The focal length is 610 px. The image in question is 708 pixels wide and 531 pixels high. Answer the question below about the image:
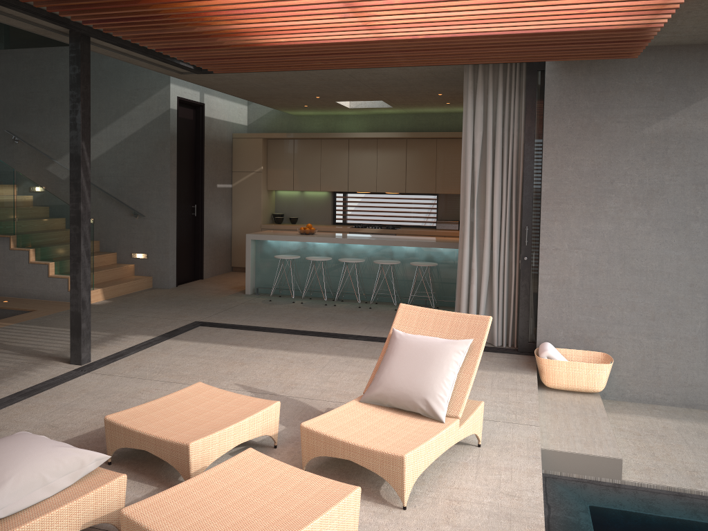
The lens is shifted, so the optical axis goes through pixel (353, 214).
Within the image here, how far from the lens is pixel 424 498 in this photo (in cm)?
326

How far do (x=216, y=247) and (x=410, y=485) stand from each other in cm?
817

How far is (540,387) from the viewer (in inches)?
220

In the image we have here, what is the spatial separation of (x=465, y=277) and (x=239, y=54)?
10.4 ft

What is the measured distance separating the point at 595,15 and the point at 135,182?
752cm

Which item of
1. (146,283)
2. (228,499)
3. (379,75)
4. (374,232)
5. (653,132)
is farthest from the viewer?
(374,232)

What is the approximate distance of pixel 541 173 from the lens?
6.03 m

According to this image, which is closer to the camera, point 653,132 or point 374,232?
point 653,132

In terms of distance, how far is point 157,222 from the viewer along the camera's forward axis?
31.0ft

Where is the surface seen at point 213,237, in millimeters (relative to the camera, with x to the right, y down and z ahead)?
(-2460, 409, 10737)

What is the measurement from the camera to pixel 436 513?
3.12 meters

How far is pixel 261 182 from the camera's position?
1116 cm

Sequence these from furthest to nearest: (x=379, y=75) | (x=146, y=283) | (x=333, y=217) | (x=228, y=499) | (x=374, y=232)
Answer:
(x=333, y=217)
(x=374, y=232)
(x=146, y=283)
(x=379, y=75)
(x=228, y=499)

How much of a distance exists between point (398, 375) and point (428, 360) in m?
0.21

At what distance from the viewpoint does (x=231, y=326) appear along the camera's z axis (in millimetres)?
7016

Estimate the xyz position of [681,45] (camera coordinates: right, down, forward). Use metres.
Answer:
(2.92, -1.51, 5.45)

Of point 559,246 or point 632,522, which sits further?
point 559,246

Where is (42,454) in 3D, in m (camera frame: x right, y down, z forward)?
(-1.40, 1.08, 2.74)

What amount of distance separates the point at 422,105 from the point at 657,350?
543cm

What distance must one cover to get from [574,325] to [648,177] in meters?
1.53

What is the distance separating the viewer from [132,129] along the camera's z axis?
31.2 feet

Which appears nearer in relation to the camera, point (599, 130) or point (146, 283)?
point (599, 130)

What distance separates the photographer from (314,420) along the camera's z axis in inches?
140
